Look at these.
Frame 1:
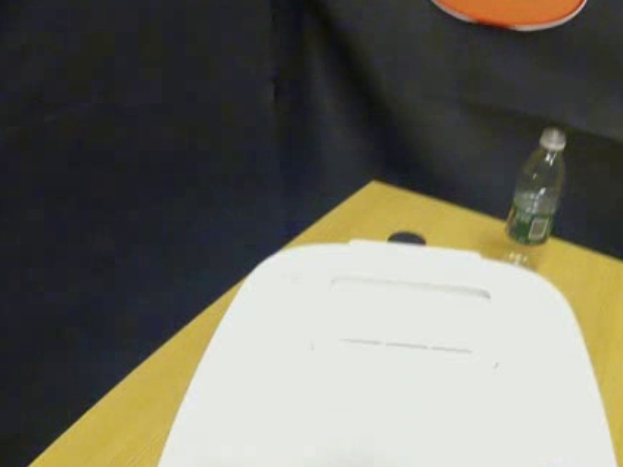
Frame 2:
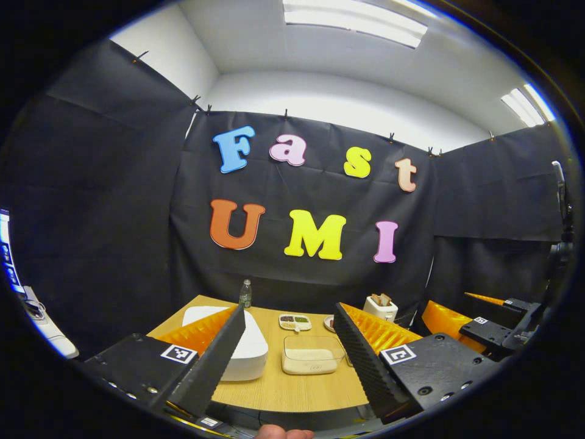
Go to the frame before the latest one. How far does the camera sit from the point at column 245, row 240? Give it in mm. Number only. 925
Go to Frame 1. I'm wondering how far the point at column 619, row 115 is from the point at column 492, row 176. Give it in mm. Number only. 237
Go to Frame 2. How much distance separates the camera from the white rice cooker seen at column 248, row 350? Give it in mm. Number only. 343
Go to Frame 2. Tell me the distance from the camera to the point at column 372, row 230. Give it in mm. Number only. 1075
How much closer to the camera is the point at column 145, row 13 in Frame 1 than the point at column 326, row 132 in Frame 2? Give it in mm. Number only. 520
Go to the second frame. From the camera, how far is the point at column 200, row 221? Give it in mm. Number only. 1043
